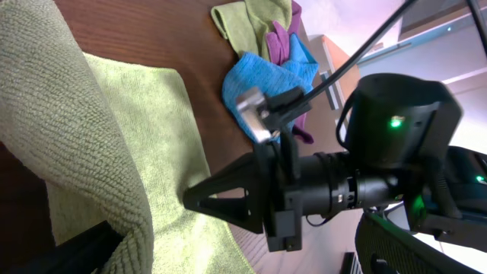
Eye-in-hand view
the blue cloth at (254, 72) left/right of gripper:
right
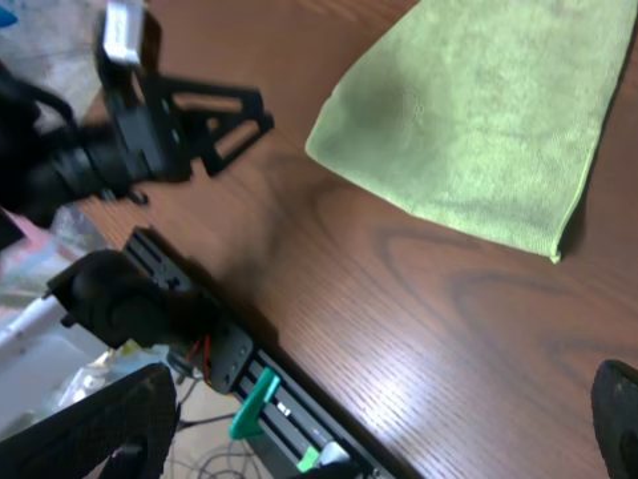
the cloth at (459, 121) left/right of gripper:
right
